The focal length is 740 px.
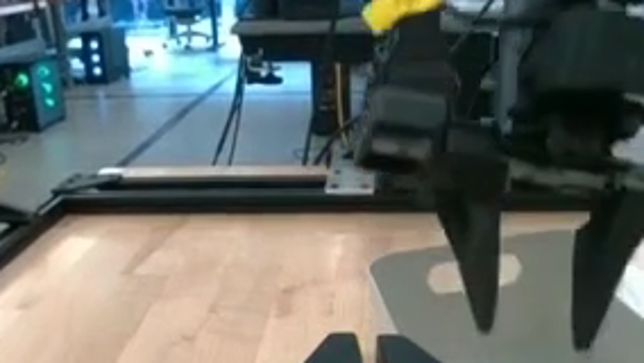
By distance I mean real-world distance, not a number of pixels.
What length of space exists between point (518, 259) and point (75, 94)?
5.260 metres

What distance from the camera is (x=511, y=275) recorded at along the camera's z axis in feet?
1.437

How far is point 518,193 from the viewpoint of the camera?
0.734m

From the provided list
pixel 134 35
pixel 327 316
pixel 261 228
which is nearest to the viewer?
pixel 327 316

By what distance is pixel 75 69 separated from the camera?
515.4 cm

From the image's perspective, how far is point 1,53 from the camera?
4.504m

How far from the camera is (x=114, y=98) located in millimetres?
5182

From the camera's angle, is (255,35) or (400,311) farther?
(255,35)

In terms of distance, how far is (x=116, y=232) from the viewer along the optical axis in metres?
0.715

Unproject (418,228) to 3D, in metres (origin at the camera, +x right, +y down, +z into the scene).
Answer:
(0.091, 0.045, 0.701)

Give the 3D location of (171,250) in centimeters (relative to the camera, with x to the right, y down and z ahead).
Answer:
(-13.9, 6.4, 67.0)

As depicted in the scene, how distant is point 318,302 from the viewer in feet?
1.825

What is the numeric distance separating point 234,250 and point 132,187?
0.717 ft

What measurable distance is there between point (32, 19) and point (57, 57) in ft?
0.944

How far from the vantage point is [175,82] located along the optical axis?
507.6 cm

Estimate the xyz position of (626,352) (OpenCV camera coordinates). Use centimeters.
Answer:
(16.3, 9.2, 38.8)

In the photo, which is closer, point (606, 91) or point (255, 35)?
point (606, 91)

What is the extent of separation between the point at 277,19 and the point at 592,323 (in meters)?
1.065

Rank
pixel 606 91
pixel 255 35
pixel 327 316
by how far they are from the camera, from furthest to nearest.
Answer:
pixel 255 35, pixel 327 316, pixel 606 91

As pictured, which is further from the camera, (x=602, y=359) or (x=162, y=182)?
(x=162, y=182)

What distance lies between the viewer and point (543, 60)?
325 millimetres

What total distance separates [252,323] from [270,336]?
25 millimetres

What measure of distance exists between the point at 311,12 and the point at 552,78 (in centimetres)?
103.6
